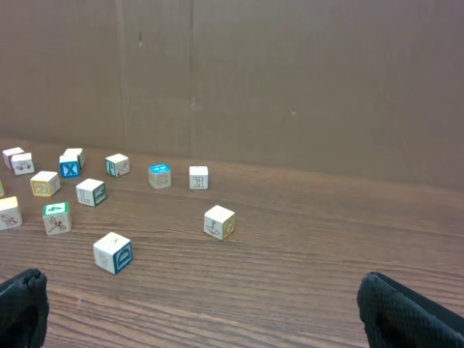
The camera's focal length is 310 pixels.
From the camera's viewpoint, would 'go right of the white cube at column 217, row 217' be a good hint for finding the pale cube at column 56, row 214?
=> no
Suppose the white cube at column 217, row 217 is moved to where the pale cube at column 56, row 214 now sits. Which way does it go in the image, right or left?
=> left
